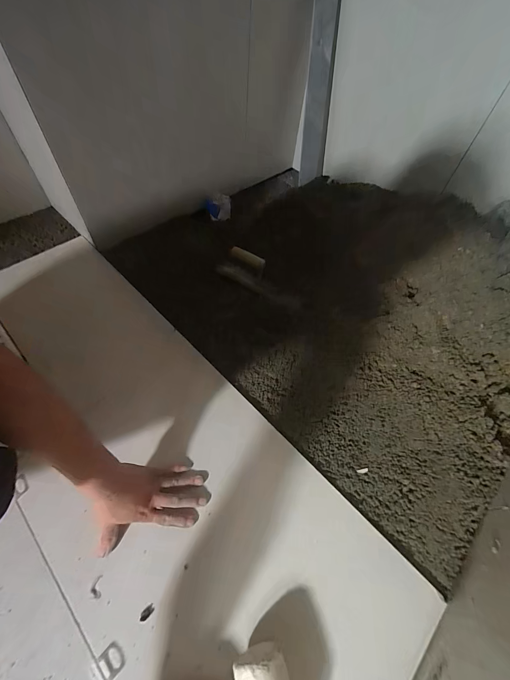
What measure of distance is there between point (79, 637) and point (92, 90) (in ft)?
2.775

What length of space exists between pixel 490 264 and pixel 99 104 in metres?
0.897

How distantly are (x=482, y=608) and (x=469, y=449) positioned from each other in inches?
11.01

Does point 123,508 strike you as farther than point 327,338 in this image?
No

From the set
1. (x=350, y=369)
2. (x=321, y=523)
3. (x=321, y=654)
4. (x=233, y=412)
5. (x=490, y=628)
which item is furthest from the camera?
(x=350, y=369)

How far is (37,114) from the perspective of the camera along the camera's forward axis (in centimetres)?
56.9

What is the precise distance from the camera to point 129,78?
17.00 inches

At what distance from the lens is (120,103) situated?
48.6 cm

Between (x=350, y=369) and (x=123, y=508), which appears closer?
(x=123, y=508)

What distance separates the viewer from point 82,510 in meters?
0.506

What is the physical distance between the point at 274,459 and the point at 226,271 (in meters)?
0.538

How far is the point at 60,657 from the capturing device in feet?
1.342

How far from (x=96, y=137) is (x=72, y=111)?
50 mm

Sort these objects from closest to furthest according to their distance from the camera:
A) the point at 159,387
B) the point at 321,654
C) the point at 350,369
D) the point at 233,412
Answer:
the point at 321,654 < the point at 233,412 < the point at 350,369 < the point at 159,387

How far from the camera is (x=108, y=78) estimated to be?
450 millimetres

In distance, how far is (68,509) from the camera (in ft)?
1.660

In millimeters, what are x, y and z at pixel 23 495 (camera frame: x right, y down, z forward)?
(-401, 270, 508)

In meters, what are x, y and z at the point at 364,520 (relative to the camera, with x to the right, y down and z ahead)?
(0.193, 0.319, 0.518)

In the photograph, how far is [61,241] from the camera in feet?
2.841

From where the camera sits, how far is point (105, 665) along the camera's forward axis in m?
0.406

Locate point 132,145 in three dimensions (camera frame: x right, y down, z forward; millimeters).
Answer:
(-246, -391, 589)

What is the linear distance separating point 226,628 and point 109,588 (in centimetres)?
19.0

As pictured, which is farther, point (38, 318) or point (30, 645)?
point (38, 318)
